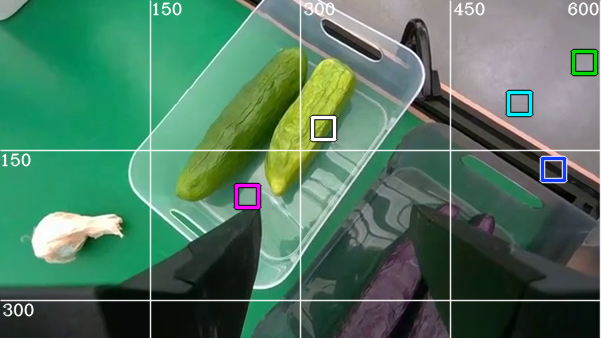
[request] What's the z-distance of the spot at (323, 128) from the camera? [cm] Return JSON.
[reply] {"estimate_cm": 25}
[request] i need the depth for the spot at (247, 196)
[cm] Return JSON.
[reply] {"estimate_cm": 29}
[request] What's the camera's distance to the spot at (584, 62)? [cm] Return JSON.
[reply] {"estimate_cm": 32}
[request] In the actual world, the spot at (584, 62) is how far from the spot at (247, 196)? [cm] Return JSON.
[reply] {"estimate_cm": 37}
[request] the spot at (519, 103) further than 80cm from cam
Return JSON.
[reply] {"estimate": false}
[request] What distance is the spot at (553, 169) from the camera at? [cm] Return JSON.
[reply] {"estimate_cm": 25}
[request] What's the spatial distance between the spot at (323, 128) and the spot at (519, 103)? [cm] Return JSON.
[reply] {"estimate_cm": 22}
